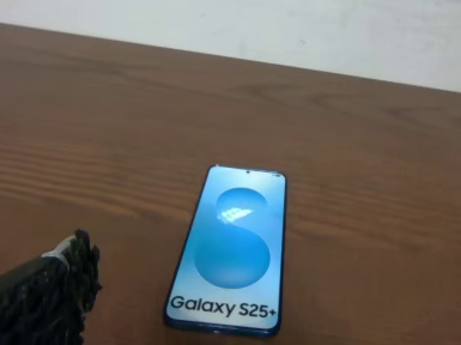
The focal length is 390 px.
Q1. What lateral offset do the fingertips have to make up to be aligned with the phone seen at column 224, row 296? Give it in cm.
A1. Left by 3.9 cm.

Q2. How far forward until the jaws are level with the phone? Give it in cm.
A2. 11.2 cm.

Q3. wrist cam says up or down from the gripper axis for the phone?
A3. Down.

